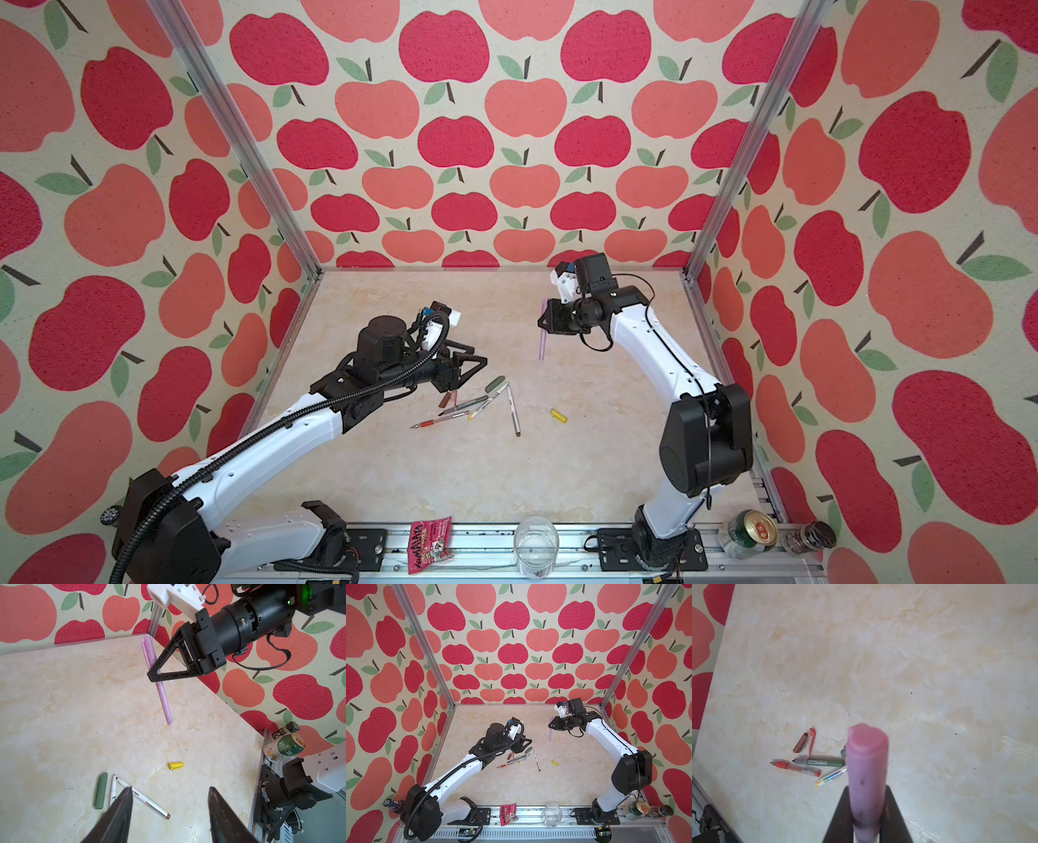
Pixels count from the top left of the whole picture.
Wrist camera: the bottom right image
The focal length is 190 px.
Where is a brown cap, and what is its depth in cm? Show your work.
Pixel: (800, 742)
Edges: (795, 753), (808, 733)
Size in the image = sqrt((808 - 795)^2 + (753 - 733)^2) = 24 px
Physical size ≈ 4.5 cm
Distance from the camera = focal length * physical size / size in the image = 190 * 4.5 / 24 = 35.6 cm
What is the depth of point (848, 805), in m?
0.076
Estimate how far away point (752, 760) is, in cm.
44.6
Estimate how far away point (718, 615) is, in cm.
61.4
